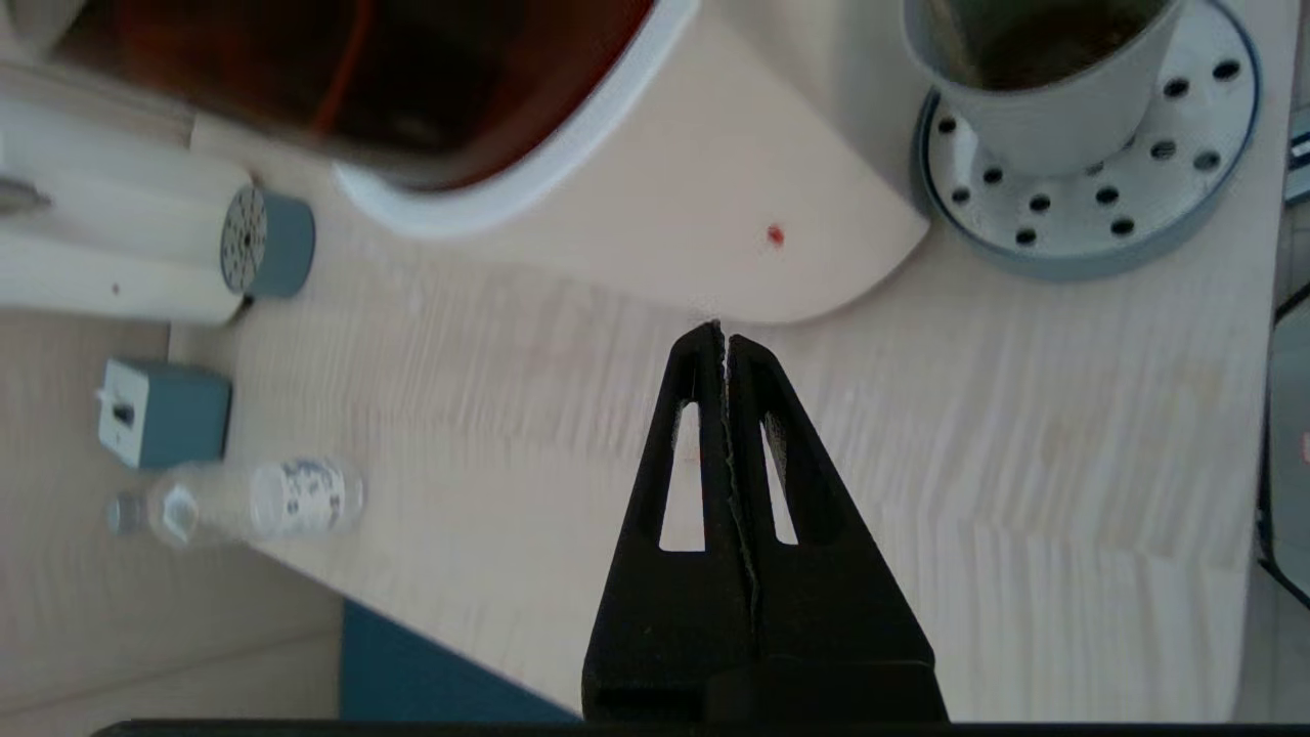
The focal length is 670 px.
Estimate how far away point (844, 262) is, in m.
0.305
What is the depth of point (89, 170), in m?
0.650
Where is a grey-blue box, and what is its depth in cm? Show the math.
Pixel: (165, 415)
Edges: (100, 409), (228, 424)
Size in pixels = √((228 - 100)² + (424 - 409)²) = 129 px
Actual size ≈ 14.9 cm
Depth = focal length · actual size / size in pixels = 670 · 14.9 / 129 = 77.4 cm
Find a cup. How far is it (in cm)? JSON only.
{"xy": [1034, 112], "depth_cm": 19.7}
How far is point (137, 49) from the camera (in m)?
0.138
